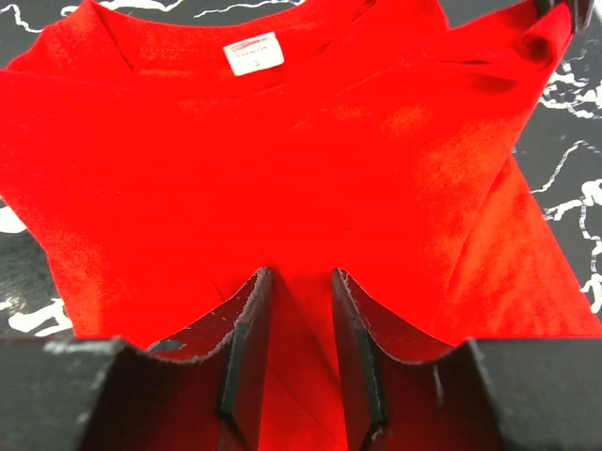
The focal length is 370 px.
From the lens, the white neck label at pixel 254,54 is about 7.3 inches away.
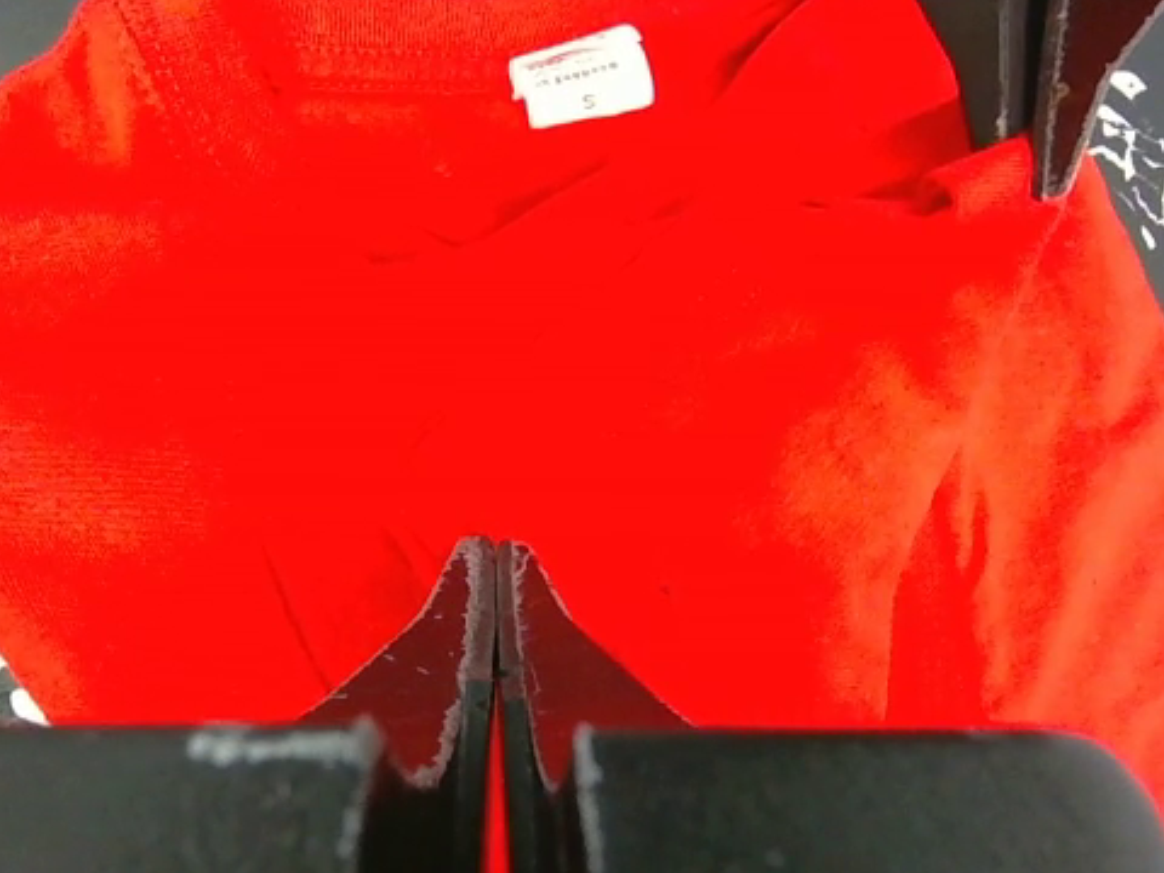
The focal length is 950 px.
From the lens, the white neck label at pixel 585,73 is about 7.4 inches away.
